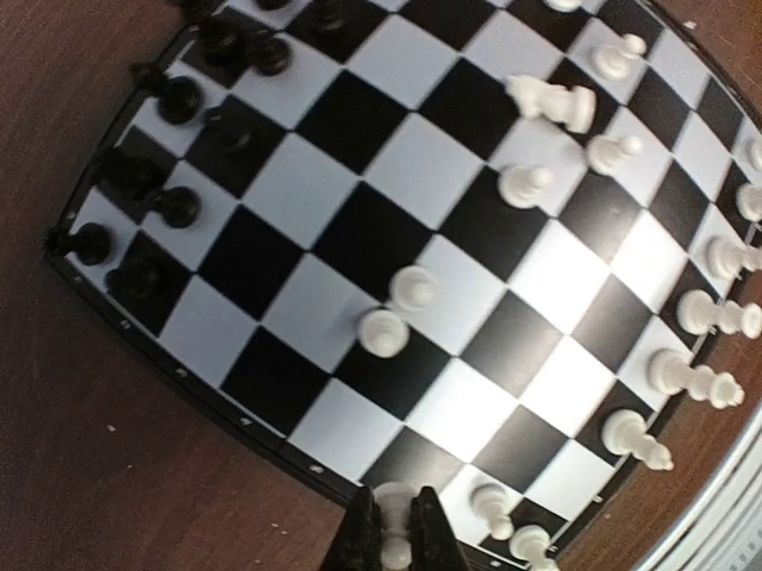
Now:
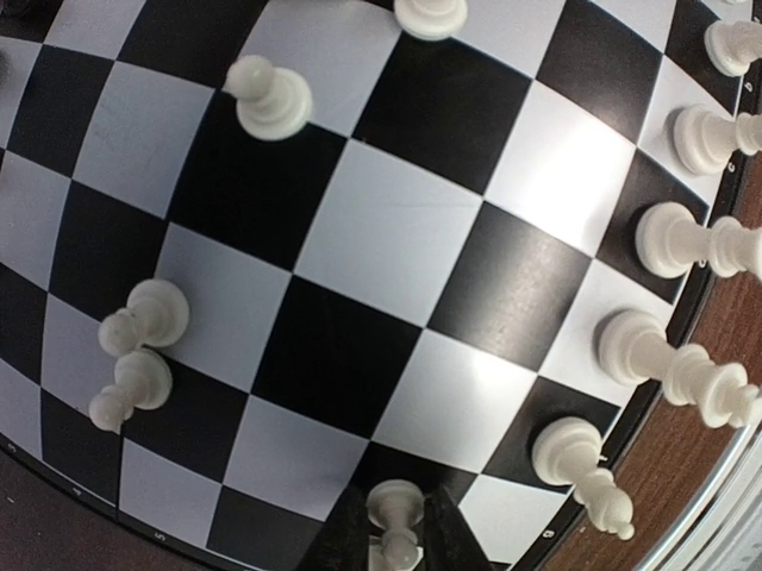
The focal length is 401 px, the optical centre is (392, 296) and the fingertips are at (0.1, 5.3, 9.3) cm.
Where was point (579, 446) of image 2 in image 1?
[634, 425]
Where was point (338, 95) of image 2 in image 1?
[553, 192]
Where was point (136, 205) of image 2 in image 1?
[412, 213]
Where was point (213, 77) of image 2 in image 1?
[485, 156]
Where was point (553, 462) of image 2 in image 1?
[616, 433]
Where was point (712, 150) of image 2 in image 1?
[729, 265]
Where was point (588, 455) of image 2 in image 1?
[640, 430]
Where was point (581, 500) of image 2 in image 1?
[637, 454]
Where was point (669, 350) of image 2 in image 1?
[691, 370]
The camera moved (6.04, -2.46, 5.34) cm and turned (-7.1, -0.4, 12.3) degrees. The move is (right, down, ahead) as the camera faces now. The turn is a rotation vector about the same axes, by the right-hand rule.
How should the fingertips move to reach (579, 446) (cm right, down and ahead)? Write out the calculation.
Same point in image 1: (634, 425)
Lens distortion: large, but it mostly cancels out here
With the camera's turn undone = (634, 425) rotated by (7.1, 0.4, -12.3) degrees = (648, 320)
Shift in y = 320 − 446 = -126 px
Pixels from centre = 320 − 296 = 24 px
Depth = (focal length × move down − pixels from centre × move ahead) / shift = (401 × (-2.46) − 24 × 5.34) / (-126) = (-986.46 − 128.16) / (-126) = -1114.62 / (-126) = 8.8 cm
Right of the camera ≈ 4.7 cm
Down from the camera ≈ 3.7 cm
Offset = (right, down, depth) − fingertips = (4.7, 3.7, 8.8) − (0.1, 5.3, 9.3) = (4.6, -1.6, -0.5) cm
Would closing now pinch that exact spot? maybe
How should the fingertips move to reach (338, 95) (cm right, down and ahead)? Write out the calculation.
Same point in image 1: (553, 192)
Lens distortion: too large to triangulate
Depth ≈ 7.8 cm
Right of the camera ≈ -1.1 cm
Down from the camera ≈ -4.3 cm
Offset = (right, down, depth) − fingertips = (-1.1, -4.3, 7.8) − (0.1, 5.3, 9.3) = (-1.2, -9.6, -1.5) cm
Would closing now pinch that exact spot? no
